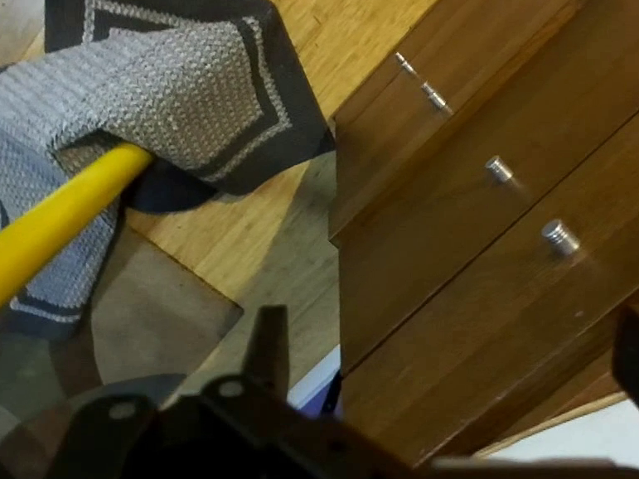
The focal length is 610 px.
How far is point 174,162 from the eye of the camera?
3.899 feet

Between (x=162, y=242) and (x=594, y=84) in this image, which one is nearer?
(x=594, y=84)

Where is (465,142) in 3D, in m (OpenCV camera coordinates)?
(0.136, -0.090, 0.564)

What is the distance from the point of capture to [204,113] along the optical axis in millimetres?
1270

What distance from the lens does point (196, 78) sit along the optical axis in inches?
49.49

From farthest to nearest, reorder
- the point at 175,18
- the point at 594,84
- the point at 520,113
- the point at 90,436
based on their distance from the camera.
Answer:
1. the point at 175,18
2. the point at 520,113
3. the point at 594,84
4. the point at 90,436

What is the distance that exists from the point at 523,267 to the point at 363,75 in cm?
110.1

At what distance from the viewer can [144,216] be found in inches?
54.31

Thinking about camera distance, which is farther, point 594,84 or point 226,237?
point 226,237

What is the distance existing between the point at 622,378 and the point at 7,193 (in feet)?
4.630

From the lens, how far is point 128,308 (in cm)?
145.7

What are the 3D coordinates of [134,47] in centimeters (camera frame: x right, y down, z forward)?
(-38.0, -39.5, 128.3)

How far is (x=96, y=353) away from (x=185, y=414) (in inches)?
59.09

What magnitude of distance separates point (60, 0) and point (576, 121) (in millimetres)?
1255

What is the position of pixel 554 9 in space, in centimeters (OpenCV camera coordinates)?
(22.0, -21.6, 57.3)

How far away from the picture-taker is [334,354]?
1.471 meters

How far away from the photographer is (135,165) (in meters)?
1.187

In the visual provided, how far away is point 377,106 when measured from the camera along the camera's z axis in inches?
39.43

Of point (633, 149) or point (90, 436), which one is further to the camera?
point (633, 149)

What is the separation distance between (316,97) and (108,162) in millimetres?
507

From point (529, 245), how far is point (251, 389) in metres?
0.278

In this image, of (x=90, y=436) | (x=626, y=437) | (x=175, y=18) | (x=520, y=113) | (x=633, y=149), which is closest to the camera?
(x=90, y=436)

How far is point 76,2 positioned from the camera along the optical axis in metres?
1.338
